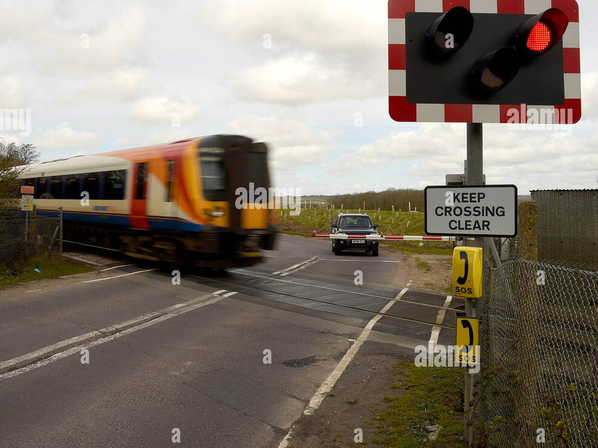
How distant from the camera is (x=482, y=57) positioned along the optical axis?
3.70 meters

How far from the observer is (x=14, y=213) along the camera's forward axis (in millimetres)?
15174

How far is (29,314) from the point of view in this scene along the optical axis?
9.23m

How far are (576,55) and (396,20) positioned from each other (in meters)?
1.27

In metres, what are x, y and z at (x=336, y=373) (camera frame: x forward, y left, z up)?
(6.71, -0.48, -1.90)

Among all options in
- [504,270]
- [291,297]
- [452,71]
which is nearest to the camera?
[452,71]

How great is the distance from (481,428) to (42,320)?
7377 mm

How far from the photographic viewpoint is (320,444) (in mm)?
4510

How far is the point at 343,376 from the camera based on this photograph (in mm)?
6603

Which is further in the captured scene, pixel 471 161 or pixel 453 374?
pixel 453 374

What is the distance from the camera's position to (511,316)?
14.3 ft

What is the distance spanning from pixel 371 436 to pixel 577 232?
28.8 feet

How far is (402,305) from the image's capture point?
1170 cm

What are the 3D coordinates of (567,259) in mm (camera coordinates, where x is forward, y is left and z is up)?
(11672, -5767, -769)

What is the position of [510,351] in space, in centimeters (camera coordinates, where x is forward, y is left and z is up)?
(428, -167, -102)

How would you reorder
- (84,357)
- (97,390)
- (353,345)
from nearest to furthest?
(97,390) < (84,357) < (353,345)

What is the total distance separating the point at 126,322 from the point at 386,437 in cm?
552

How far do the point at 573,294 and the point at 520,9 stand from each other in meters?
4.26

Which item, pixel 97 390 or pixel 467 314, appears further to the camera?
pixel 97 390

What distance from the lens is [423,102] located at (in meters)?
3.76

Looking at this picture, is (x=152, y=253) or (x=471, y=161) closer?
(x=471, y=161)

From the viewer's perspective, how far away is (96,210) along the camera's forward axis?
59.8 feet

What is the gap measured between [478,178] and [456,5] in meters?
1.24
